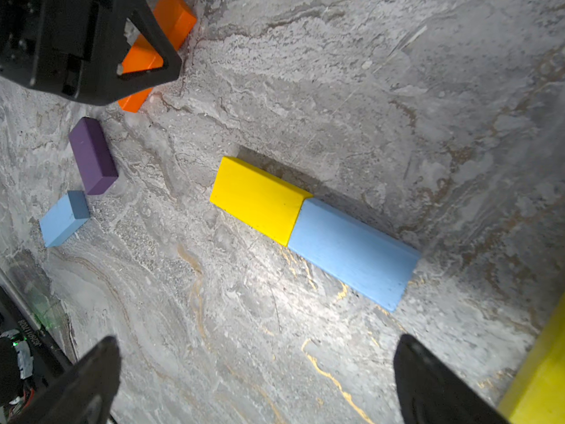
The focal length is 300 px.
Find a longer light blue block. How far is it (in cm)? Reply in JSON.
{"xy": [373, 262], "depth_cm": 14.5}
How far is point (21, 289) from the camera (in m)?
0.36
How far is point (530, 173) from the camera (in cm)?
12.8
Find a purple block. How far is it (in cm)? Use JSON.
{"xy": [93, 158], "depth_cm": 26.2}
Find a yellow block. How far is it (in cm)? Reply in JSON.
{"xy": [262, 201], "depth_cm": 17.6}
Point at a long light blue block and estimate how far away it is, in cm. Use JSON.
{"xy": [66, 215], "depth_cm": 28.2}
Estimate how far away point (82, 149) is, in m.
0.27
